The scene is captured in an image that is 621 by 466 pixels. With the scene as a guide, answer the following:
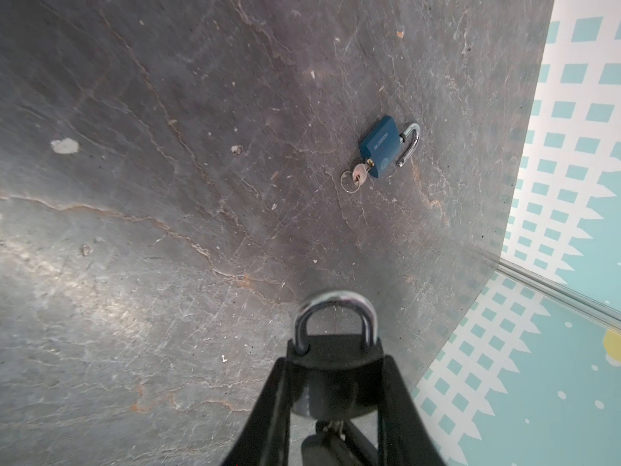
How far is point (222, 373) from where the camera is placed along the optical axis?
8.79 inches

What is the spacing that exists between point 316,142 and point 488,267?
2.304ft

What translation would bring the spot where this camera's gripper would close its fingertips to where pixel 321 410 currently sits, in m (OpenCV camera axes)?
(-0.002, 0.006, -0.010)

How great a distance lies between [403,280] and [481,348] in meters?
0.518

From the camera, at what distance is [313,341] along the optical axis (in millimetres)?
93

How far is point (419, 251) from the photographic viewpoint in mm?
369

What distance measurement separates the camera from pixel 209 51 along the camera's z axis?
132mm

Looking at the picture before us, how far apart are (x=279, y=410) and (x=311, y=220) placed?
0.154 m

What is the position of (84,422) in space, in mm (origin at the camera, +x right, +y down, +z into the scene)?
(-134, 105, 169)

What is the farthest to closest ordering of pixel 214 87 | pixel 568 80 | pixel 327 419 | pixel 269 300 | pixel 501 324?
pixel 501 324 → pixel 568 80 → pixel 269 300 → pixel 214 87 → pixel 327 419

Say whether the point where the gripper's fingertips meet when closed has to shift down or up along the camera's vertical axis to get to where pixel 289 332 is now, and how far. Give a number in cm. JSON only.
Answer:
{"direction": "down", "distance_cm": 4.1}

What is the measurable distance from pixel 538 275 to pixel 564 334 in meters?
0.154

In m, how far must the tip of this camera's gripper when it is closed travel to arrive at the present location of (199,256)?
0.113

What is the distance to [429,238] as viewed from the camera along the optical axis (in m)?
0.375

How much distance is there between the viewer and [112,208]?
0.135 meters

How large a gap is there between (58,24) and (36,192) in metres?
0.062

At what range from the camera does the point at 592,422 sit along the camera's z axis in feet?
1.731

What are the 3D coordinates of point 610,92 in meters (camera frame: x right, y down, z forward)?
(0.485, -0.212, 0.376)

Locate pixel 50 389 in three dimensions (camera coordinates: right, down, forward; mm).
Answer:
(-137, 77, 151)

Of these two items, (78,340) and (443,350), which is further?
(443,350)

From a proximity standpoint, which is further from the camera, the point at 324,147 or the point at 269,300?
the point at 269,300

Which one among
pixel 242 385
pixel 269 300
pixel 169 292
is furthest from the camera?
pixel 242 385

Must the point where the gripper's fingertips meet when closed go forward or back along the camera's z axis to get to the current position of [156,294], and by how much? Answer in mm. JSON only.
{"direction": "forward", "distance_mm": 69}

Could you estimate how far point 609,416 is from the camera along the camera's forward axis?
1.715 feet

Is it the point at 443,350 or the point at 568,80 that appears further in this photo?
the point at 443,350

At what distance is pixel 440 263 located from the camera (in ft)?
1.448

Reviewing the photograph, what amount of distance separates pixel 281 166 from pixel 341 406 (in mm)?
139
